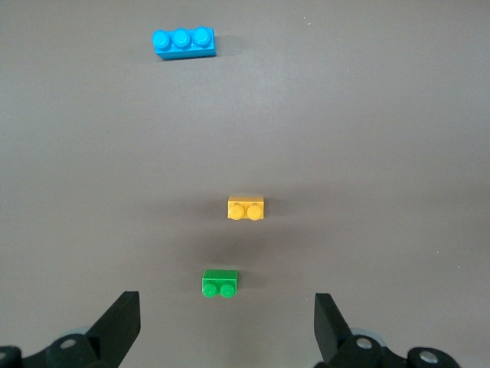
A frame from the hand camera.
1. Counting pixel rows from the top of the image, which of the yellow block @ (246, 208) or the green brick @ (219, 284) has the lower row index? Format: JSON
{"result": "the yellow block"}
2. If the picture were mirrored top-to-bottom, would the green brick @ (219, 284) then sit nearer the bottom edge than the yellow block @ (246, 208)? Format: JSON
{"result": "no"}
